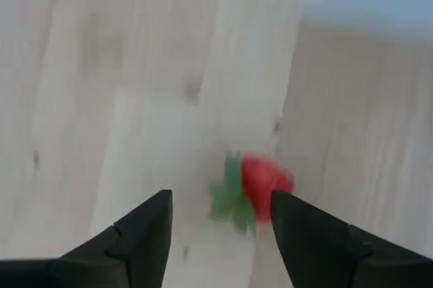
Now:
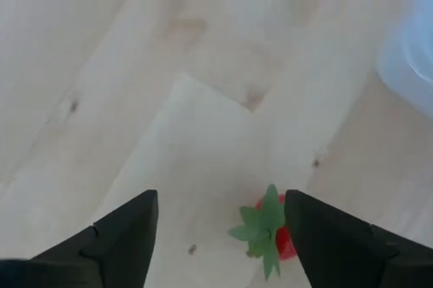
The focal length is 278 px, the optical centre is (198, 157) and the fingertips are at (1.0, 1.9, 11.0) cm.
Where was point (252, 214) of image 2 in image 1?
[221, 186]
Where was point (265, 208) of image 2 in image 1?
[230, 176]
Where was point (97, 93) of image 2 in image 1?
[51, 139]
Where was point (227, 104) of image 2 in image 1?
[168, 104]
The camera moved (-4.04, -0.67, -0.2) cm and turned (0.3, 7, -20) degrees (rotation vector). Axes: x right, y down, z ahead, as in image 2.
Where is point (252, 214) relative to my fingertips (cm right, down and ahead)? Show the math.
In image 1: (221, 186)
Lens distortion: small
Corrected for the turn = (221, 186) rotated by (-0.3, -7, 20) degrees = (176, 188)
Parallax in x = 176 − 252 = -76 px
Pixels from centre = 176 − 198 = -22 px
Depth = (focal length × move right − pixels from centre × move ahead) / parallax = (278 × (-4.04) − (-22) × (-0.2)) / (-76) = (-1123.12 − 4.4) / (-76) = -1127.52 / (-76) = 14.8 cm
Right of the camera = (x − centre x) × depth / focal length = (252 − 198) × 14.8 / 278 = 2.9 cm
Down from the camera = (y − centre y) × depth / focal length = (214 − 157) × 14.8 / 278 = 3.0 cm
From the fingertips = (right, down, depth) − fingertips = (2.9, 3.0, 14.8) − (1.0, 1.9, 11.0) = (1.9, 1.1, 3.8) cm
Would closing now pinch that exact spot? no
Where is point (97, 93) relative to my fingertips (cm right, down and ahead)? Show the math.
In image 1: (51, 139)
Lens distortion: small
Corrected for the turn = (51, 139) rotated by (-0.3, -7, 20) degrees = (22, 80)
Parallax in x = 22 − 97 = -75 px
Pixels from centre = 22 − 198 = -176 px
Depth = (focal length × move right − pixels from centre × move ahead) / parallax = (278 × (-4.04) − (-176) × (-0.2)) / (-75) = (-1123.12 − 35.2) / (-75) = -1158.32 / (-75) = 15.4 cm
Right of the camera = (x − centre x) × depth / focal length = (97 − 198) × 15.4 / 278 = -5.6 cm
Down from the camera = (y − centre y) × depth / focal length = (93 − 157) × 15.4 / 278 = -3.5 cm
From the fingertips = (right, down, depth) − fingertips = (-5.6, -3.5, 15.4) − (1.0, 1.9, 11.0) = (-6.6, -5.4, 4.4) cm
Would closing now pinch that exact spot? no
